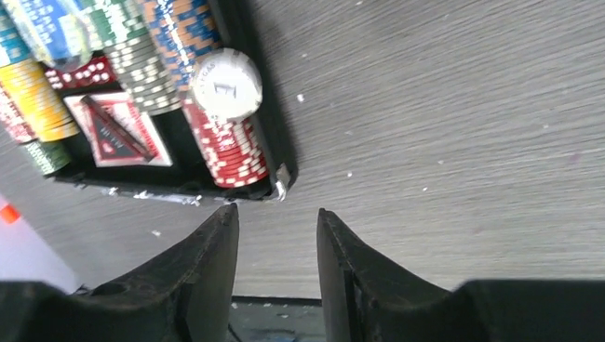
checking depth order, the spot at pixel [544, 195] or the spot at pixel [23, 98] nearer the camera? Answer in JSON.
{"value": "spot at pixel [544, 195]"}
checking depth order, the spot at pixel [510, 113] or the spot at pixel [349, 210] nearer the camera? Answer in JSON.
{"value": "spot at pixel [510, 113]"}
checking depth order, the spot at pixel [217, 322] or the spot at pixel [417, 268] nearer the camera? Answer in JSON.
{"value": "spot at pixel [217, 322]"}
